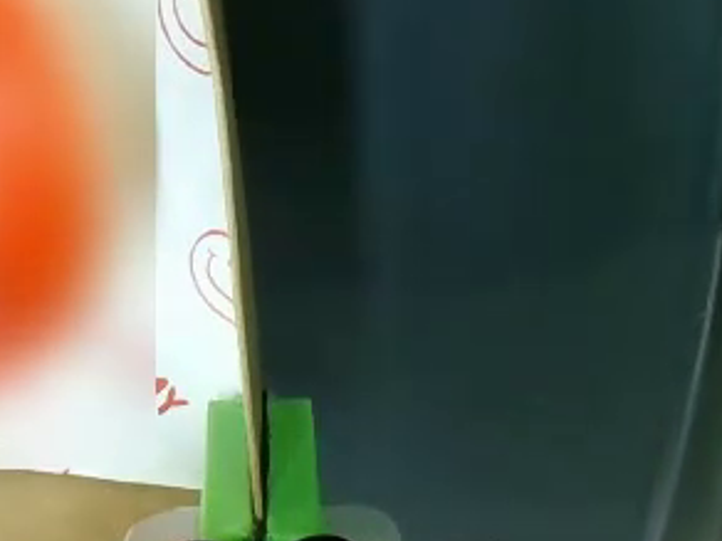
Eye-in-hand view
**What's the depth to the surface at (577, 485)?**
It's about 21.1 centimeters away.

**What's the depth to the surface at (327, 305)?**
It's about 19.6 centimeters away.

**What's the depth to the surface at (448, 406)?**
It's about 20.4 centimeters away.

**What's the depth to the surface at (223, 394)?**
It's about 14.9 centimeters away.

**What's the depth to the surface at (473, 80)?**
It's about 17.2 centimeters away.

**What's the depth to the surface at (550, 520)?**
It's about 21.6 centimeters away.

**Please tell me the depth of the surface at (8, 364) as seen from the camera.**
It's 14.1 centimeters away.

